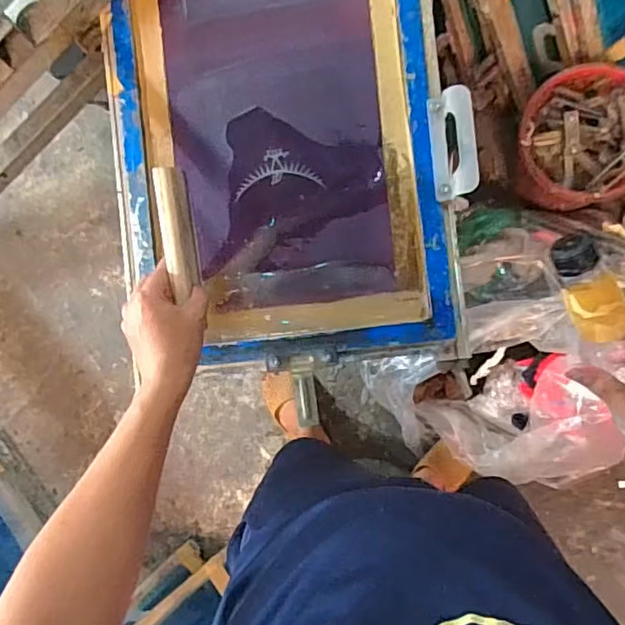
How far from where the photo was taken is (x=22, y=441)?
1.420 meters

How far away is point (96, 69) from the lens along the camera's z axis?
70.4 centimetres

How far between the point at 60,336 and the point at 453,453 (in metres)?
1.009

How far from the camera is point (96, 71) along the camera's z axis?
703mm

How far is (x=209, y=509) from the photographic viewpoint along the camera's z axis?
1337mm

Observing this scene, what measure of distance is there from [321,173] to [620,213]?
2.733ft

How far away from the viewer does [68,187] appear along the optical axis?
145.3 centimetres

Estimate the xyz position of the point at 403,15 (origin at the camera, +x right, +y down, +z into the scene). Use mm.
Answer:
(103, -339, 671)

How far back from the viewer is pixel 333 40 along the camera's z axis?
702 millimetres

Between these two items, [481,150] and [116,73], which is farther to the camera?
[481,150]

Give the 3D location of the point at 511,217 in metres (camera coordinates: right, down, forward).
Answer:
(0.403, -0.193, 1.201)

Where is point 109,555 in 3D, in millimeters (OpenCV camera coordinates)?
(-139, 166, 378)

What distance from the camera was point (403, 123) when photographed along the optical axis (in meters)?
0.678

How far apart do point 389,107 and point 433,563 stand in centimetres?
52.3

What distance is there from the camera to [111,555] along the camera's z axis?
0.379 m

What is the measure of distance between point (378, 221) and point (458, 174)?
0.343ft

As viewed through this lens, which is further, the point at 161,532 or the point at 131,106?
the point at 161,532

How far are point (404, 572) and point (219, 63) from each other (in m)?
0.623

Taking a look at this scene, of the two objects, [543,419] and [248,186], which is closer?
[248,186]

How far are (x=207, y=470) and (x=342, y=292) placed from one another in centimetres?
82.3

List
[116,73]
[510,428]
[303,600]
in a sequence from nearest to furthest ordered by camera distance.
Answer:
[303,600] < [116,73] < [510,428]

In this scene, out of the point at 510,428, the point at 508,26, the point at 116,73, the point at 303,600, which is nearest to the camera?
the point at 303,600

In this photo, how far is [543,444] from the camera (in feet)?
3.596
